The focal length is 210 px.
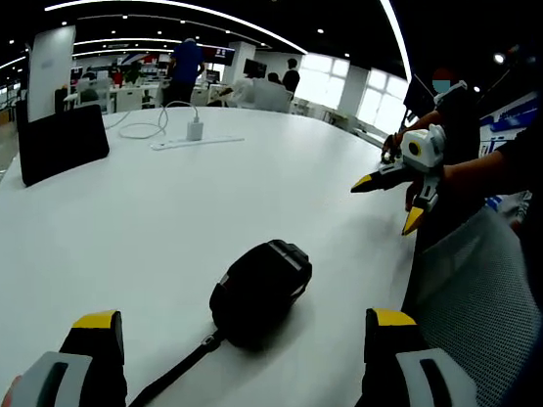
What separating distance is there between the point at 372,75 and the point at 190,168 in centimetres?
587.2

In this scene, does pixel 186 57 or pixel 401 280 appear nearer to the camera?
pixel 401 280

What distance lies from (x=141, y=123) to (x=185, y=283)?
0.672 meters

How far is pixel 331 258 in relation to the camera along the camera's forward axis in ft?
0.931

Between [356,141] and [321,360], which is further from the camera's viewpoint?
[356,141]

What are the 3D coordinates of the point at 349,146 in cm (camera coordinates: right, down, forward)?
(46.4, -33.7, 113.6)

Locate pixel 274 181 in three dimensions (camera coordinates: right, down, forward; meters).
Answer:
(0.006, -0.047, 0.443)

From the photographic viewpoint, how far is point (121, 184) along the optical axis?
296 mm

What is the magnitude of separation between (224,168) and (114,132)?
1.397 ft

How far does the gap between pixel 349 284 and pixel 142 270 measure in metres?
0.255

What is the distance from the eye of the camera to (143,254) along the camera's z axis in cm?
20.1

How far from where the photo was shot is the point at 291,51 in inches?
206.45

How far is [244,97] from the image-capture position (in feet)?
5.703

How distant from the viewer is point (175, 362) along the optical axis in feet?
0.396

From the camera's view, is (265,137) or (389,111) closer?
(265,137)

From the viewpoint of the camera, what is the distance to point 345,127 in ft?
15.729

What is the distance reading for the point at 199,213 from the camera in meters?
0.290
